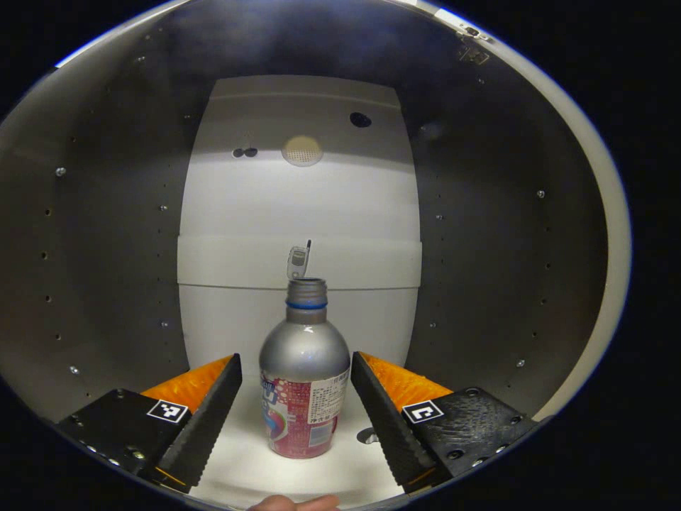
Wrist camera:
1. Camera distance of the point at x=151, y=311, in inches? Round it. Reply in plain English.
Close to 7 inches.
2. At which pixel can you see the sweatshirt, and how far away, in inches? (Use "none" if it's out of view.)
none
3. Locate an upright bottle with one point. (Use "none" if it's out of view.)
x=304, y=376
